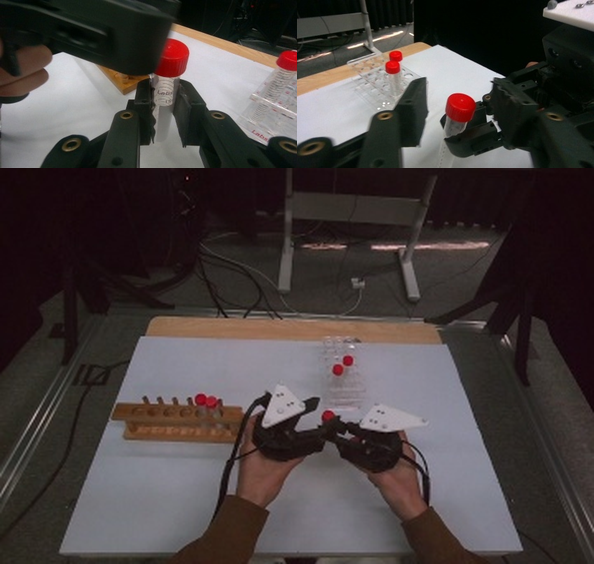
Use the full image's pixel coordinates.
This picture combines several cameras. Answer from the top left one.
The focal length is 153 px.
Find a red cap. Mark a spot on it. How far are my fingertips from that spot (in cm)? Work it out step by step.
Where the fingertips would meet: at (160, 92), depth ≈ 11.2 cm
Red cap: at (171, 58), depth ≈ 6.3 cm
Forward = object depth - fingertip depth = 6.3 - 11.2 = -4.9 cm
Right of the fingertips ≈ 0.1 cm
Down from the fingertips ≈ -1.7 cm
Total distance = √(forward² + right² + down²) = √((-4.9)² + 0.1² + (-1.7)²) = 5.2 cm
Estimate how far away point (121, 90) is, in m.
0.302
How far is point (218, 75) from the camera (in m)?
0.330
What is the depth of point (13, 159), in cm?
21.9
